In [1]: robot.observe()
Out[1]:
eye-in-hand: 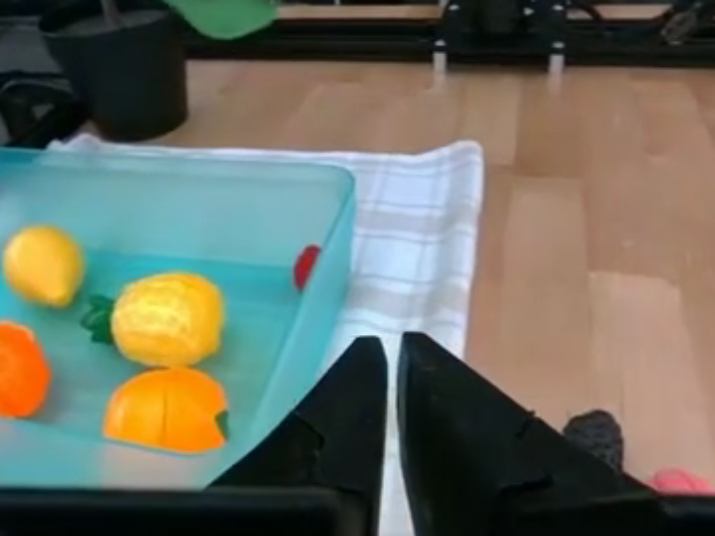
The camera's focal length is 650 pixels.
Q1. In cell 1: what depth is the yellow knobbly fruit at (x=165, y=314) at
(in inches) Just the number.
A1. 11.6

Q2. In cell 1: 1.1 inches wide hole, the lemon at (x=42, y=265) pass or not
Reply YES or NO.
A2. NO.

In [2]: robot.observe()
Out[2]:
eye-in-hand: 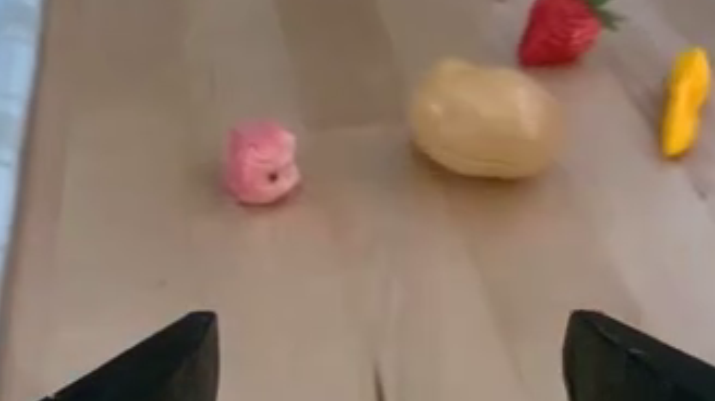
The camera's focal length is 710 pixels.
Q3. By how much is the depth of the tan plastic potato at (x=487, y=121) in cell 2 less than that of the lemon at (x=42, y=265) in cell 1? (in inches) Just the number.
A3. 4.3

